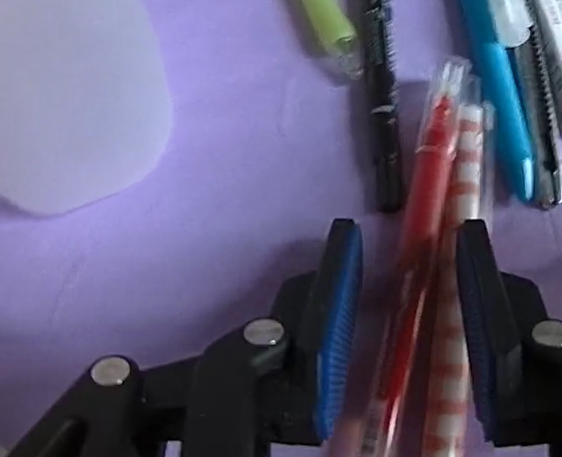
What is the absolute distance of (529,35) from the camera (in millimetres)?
145

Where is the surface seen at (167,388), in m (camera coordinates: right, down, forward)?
(-0.021, 0.028, 0.085)

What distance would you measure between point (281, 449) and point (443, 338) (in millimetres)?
52

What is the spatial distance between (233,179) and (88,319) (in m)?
0.060

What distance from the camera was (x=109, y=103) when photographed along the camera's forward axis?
116mm

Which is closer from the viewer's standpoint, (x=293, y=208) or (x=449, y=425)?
(x=449, y=425)

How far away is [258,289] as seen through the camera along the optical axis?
0.454ft

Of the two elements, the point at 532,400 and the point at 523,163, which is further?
the point at 523,163

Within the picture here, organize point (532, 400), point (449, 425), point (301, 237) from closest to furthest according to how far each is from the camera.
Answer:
point (532, 400) → point (449, 425) → point (301, 237)

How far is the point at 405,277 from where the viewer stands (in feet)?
0.423

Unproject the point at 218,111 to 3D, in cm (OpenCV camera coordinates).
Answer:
(-2.0, -3.5, 15.4)

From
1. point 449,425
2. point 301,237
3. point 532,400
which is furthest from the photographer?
point 301,237

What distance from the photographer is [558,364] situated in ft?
0.227

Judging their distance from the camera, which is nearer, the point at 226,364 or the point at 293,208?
the point at 226,364

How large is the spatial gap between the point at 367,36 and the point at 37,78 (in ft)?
0.340

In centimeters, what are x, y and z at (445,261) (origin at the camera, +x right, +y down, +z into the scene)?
(4.2, 0.9, 12.9)

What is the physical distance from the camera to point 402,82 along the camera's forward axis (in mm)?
152

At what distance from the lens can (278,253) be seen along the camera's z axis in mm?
141

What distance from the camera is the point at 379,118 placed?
0.143 m

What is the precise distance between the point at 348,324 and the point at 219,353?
0.032 m

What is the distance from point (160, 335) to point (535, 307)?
0.314 feet

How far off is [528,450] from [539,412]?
6.9 centimetres

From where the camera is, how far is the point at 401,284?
0.129 meters
